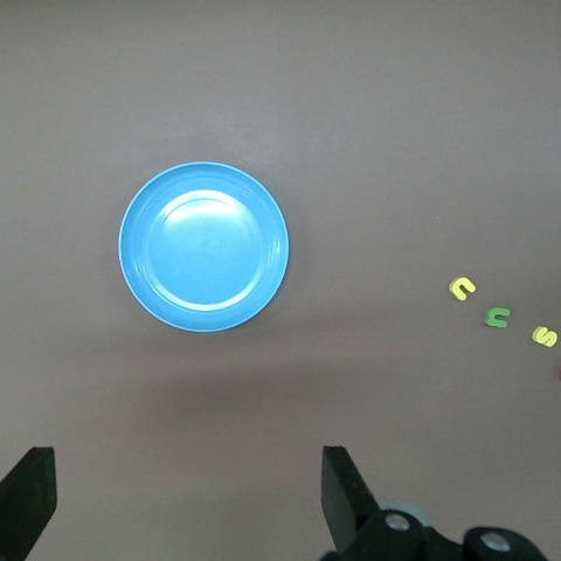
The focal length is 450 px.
### How far apart are the jaw tips and the blue plate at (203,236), in mm?
The separation between the fingertips and the blue plate measures 395 millimetres.

